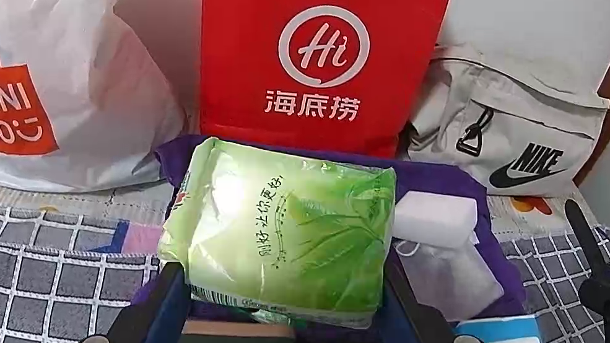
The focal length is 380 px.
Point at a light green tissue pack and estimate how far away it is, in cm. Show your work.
Pixel: (274, 231)
Edge pixels: (170, 213), (387, 250)
Span in the image = √((387 - 170)² + (250 - 213)²) = 220 px
True span ≈ 7.0 cm
Depth = focal length · true span / span in the image = 380 · 7.0 / 220 = 12.1 cm
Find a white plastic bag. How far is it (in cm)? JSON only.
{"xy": [61, 97], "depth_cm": 25.2}
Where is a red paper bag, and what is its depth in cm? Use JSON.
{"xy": [325, 13], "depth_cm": 31.4}
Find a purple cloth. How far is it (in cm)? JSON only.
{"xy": [435, 178], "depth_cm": 42.9}
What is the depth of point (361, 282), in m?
0.106
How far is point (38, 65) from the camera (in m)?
0.230
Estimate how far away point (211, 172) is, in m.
0.129
